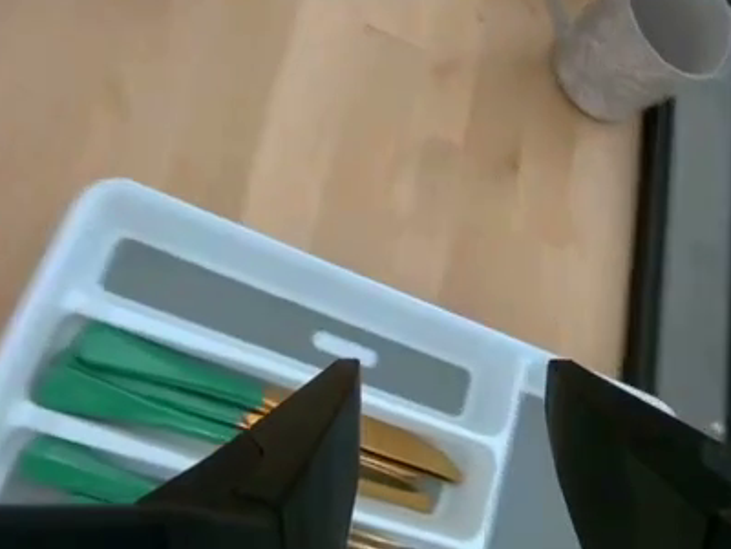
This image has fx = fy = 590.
> Is the spot at (240, 452) farther from the camera than the spot at (684, 226), or is it the other way around?
the spot at (684, 226)
> Roughly how far is the spot at (172, 423) from the spot at (31, 83) in the actual scene in mm?
205 mm
> quick check: the spot at (534, 456) or the spot at (31, 83) closer to cam?
the spot at (31, 83)
> What distance separates the spot at (624, 379) from the camera in mm?
434 mm
> how far apart the spot at (624, 379) and the spot at (534, 456)
Use mm.
98 mm
> So how far away from us is the spot at (156, 440) in this picture in mm?
313 mm
